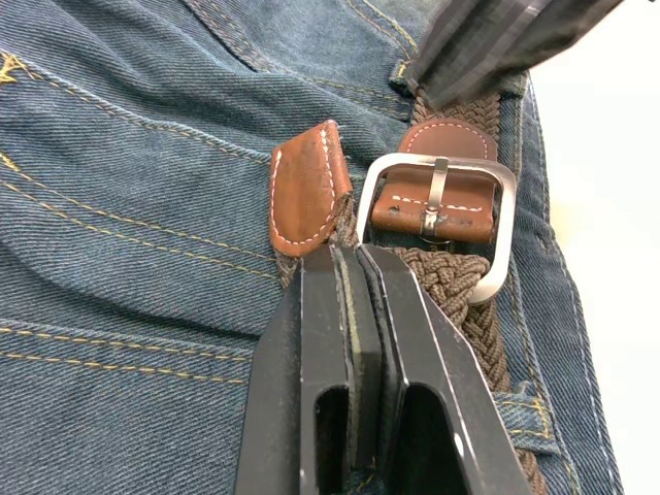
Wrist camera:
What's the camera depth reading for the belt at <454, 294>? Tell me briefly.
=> Depth: 3.7 inches.
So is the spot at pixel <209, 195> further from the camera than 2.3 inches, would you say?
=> Yes
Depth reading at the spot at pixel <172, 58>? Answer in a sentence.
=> It's about 4.8 inches away.
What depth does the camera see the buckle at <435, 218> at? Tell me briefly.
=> Maybe 4.2 inches.
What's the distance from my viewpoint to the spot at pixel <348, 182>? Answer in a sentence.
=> That's 4.1 inches.
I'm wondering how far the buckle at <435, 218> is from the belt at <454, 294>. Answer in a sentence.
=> It's about 0.9 inches.
